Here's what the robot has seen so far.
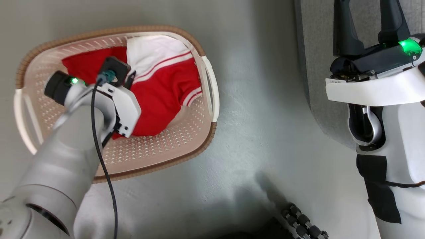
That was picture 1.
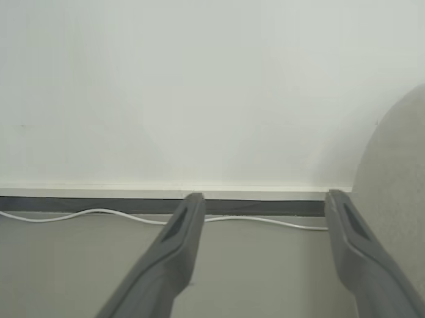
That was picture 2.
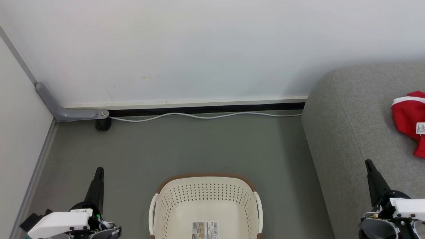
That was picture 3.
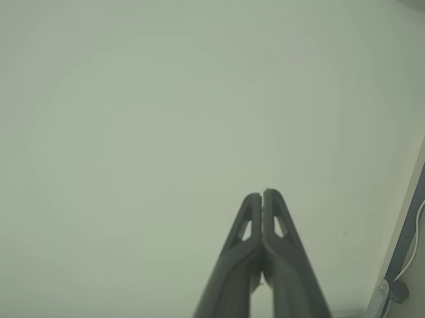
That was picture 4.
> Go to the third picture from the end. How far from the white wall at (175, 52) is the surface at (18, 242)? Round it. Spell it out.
Fifty-three centimetres
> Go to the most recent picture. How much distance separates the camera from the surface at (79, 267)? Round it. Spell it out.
Ninety-one centimetres
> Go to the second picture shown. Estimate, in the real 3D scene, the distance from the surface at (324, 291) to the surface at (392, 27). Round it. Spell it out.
Forty-one centimetres
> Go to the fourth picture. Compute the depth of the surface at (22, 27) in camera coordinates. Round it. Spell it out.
Sixty-one centimetres
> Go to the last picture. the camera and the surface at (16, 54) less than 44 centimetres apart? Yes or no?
No
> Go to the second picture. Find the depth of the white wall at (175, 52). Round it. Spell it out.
Forty-seven centimetres
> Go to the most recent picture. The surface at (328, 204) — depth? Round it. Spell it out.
Seventy-seven centimetres
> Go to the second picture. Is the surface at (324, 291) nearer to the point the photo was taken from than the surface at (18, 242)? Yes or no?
Yes
